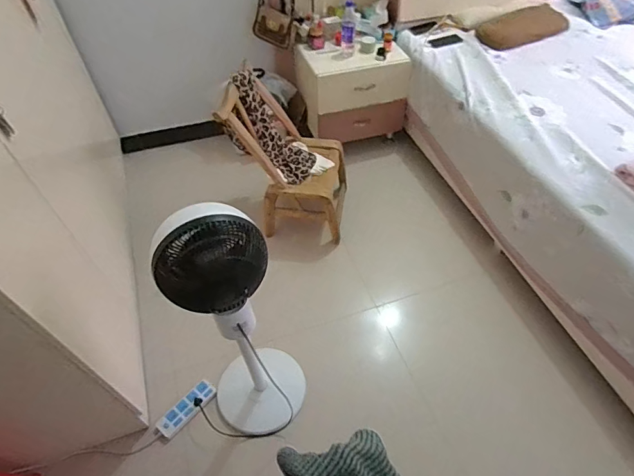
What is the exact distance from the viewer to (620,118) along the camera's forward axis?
1.482 metres

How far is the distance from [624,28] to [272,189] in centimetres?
176.9

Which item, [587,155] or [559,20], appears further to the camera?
[559,20]

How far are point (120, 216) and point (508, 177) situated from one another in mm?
1486

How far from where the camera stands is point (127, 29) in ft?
6.573

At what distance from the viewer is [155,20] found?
2.025m

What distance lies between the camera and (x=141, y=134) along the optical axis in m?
2.223

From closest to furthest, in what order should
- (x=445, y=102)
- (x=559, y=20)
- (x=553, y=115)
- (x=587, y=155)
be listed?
(x=587, y=155) → (x=553, y=115) → (x=445, y=102) → (x=559, y=20)

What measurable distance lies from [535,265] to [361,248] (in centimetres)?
66.7

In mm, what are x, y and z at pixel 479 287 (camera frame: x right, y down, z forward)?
(658, 201, 1605)

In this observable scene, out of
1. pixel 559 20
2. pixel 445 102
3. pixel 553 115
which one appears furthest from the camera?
pixel 559 20

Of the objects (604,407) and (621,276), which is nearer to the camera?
(621,276)

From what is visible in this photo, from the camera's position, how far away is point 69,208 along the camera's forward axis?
1258 mm

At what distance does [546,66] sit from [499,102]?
0.376 m

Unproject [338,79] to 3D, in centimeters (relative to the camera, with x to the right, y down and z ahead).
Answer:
(10.1, -69.1, 185.0)

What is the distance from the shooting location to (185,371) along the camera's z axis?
1.382 metres

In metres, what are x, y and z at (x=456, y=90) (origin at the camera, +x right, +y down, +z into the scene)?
(0.564, -0.590, 1.666)

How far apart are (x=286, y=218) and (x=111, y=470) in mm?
1084

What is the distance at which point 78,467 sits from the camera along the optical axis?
3.863 feet

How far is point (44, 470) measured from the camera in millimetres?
1125

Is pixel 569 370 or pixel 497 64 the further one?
pixel 497 64

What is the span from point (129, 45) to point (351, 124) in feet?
3.568

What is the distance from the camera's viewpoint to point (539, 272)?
1.486 meters
